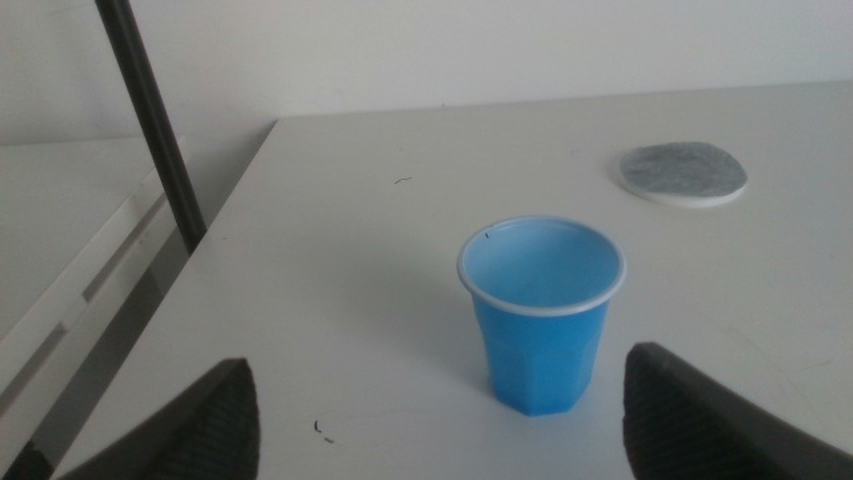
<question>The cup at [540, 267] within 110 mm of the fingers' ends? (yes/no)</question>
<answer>no</answer>
